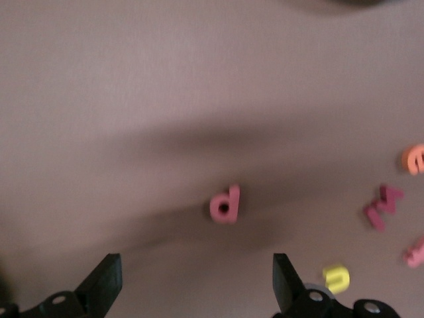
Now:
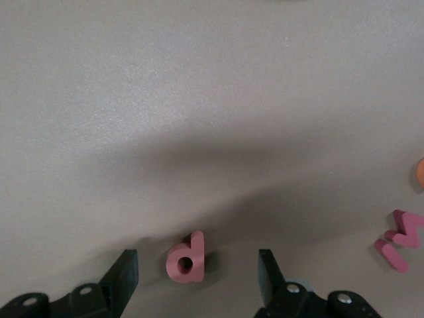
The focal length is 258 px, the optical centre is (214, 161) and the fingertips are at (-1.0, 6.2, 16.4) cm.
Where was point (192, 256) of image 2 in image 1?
[229, 202]
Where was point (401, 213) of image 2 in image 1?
[385, 187]
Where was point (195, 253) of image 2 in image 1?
[232, 201]
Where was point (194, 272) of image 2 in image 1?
[230, 216]
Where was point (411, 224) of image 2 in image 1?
[391, 195]
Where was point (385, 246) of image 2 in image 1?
[369, 211]
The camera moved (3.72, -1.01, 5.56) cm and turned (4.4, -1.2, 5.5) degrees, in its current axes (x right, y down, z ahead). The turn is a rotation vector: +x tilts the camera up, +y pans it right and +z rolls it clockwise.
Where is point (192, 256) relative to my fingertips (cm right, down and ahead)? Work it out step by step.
Same point in image 1: (229, 202)
Lens distortion: small
Corrected for the turn = (229, 202) rotated by (-4.4, 1.2, -5.5) degrees = (240, 221)
Shift in x = 240 - 192 = 48 px
Pixels from centre = 240 - 214 = 26 px
Depth = (focal length * move right - pixels from centre * move ahead) / shift = (258 * 3.72 - 26 * 5.56) / 48 = (959.76 - 144.56) / 48 = 815.2 / 48 = 17.0 cm
Right of the camera = (x - centre x) * depth / focal length = (192 - 214) * 17.0 / 258 = -1.4 cm
Down from the camera = (y - centre y) * depth / focal length = (256 - 161) * 17.0 / 258 = 6.3 cm
Offset = (right, down, depth) - fingertips = (-1.4, 6.3, 17.0) - (-1.0, 6.2, 16.4) = (-0.4, 0.1, 0.6) cm
If I closed now, would that point be between the fingertips? maybe
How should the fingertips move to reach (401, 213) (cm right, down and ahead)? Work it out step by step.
Same point in image 1: (385, 187)
Lens distortion: small
Corrected for the turn = (385, 187) rotated by (-4.4, 1.2, -5.5) degrees = (397, 190)
Shift in y = 190 - 213 = -23 px
Pixels from centre = 190 - 161 = 29 px
Depth = (focal length * move down - pixels from centre * move ahead) / shift = (258 * (-1.01) - 29 * 5.56) / (-23) = (-260.58 - 161.24) / (-23) = -421.82 / (-23) = 18.3 cm
Right of the camera ~ 13.5 cm
Down from the camera ~ 3.7 cm
Offset = (right, down, depth) - fingertips = (13.5, 3.7, 18.3) - (-1.0, 6.2, 16.4) = (14.5, -2.5, 1.9) cm
If I closed now, would that point be between the fingertips? no
